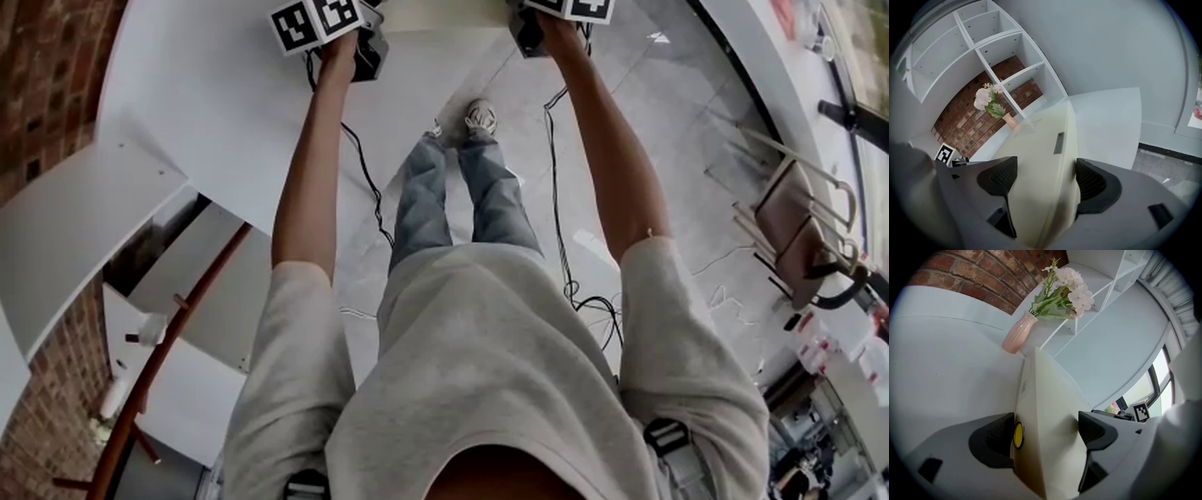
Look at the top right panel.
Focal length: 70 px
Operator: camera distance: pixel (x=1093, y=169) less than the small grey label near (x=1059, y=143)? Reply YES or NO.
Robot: YES
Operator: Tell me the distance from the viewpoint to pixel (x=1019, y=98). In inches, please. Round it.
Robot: 24 inches
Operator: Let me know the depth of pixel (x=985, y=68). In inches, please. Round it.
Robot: 9 inches
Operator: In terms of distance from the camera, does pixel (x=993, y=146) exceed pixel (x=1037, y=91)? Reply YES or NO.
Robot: NO
